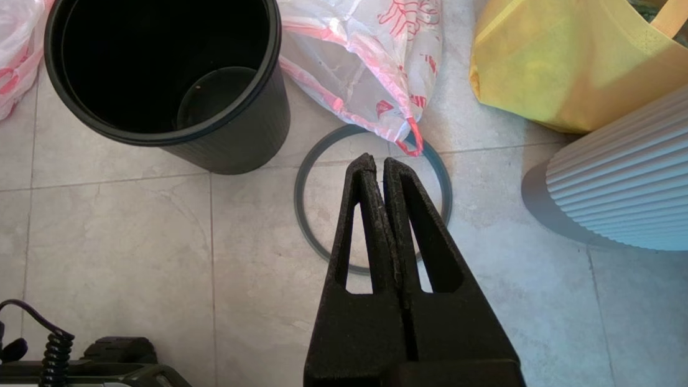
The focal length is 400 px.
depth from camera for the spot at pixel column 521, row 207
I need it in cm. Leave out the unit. 65.8
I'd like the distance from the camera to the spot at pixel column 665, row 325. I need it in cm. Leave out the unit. 62.5
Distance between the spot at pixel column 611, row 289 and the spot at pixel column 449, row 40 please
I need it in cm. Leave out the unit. 48.9
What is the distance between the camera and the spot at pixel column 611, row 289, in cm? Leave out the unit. 63.5
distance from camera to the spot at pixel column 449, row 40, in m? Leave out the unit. 0.693
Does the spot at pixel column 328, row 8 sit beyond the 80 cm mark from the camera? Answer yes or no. No
